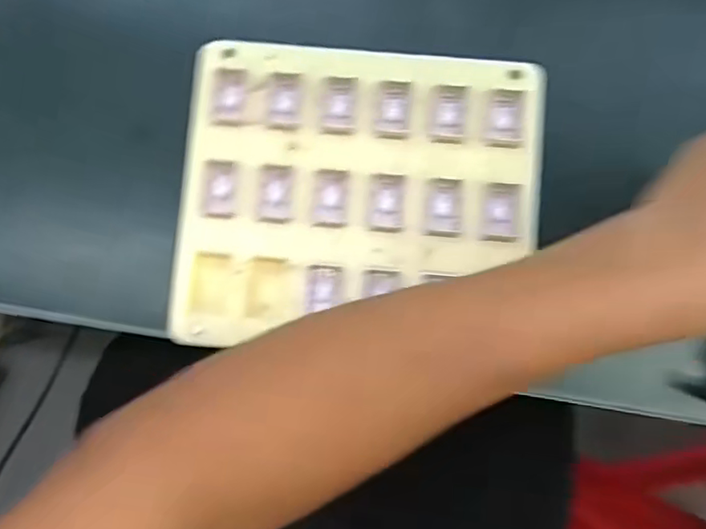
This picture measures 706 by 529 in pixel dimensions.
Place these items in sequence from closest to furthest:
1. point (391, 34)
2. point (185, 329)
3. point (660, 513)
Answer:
point (185, 329) → point (391, 34) → point (660, 513)

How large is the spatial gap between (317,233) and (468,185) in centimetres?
9.0

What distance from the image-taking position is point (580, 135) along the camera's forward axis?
0.356m

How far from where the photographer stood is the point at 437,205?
335 mm

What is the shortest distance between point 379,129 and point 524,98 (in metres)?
0.085

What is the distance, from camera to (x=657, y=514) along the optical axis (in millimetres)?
783

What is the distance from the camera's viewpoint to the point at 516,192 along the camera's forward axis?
1.099ft

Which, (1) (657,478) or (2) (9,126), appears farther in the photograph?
(1) (657,478)

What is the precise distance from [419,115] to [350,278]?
0.103m

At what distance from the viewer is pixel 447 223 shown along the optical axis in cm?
33.4

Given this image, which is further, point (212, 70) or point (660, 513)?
point (660, 513)

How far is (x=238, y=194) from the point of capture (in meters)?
0.329

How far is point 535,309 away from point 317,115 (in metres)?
0.179

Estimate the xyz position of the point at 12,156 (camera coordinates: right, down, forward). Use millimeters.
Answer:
(-252, -80, 415)

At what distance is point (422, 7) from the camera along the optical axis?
38.0 cm

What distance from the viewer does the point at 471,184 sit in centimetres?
33.5

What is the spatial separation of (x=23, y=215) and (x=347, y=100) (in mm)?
268

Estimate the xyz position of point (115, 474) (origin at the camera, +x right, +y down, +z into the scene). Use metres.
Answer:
(-0.083, 0.073, 0.197)

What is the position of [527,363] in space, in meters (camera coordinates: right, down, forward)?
(0.063, 0.036, 0.216)

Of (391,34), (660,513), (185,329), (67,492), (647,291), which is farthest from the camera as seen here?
(660,513)

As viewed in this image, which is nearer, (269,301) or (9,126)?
(269,301)

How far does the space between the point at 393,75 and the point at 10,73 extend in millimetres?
276

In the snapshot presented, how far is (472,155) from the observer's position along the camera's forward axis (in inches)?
13.34
